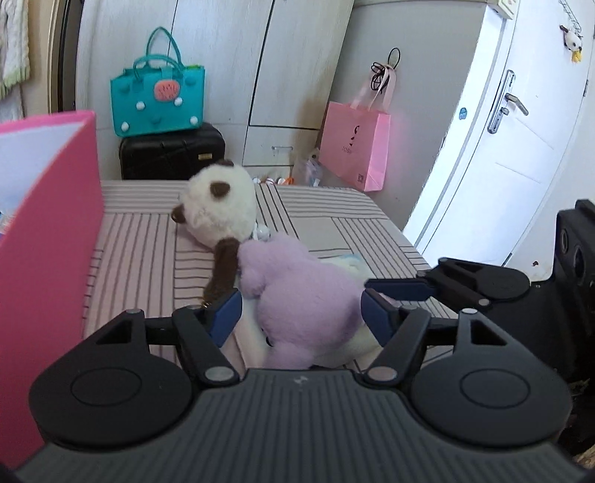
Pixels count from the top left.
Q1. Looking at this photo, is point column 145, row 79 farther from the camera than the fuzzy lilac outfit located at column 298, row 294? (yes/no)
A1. yes

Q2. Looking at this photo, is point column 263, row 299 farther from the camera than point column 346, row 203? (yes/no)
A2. no

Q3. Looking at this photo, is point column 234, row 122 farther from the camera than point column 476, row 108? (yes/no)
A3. yes

